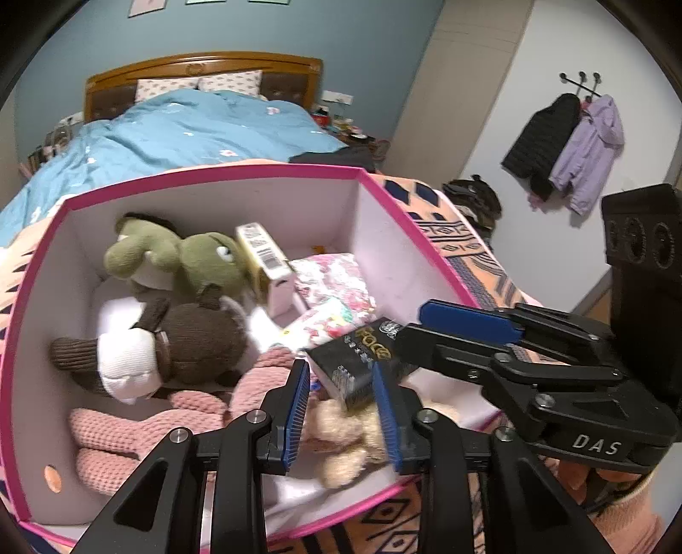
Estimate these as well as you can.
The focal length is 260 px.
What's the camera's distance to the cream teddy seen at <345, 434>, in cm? 11.2
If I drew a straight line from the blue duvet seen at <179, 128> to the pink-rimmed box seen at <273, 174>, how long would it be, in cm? 99.0
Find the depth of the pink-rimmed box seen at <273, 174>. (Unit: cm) 19.3
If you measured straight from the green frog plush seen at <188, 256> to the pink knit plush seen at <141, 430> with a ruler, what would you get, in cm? 12.1
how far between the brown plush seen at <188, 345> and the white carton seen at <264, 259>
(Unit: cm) 8.3
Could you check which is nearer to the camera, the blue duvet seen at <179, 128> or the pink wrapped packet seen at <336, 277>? pink wrapped packet
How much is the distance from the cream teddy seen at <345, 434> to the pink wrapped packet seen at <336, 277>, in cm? 13.2
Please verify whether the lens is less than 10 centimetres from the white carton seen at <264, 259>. No
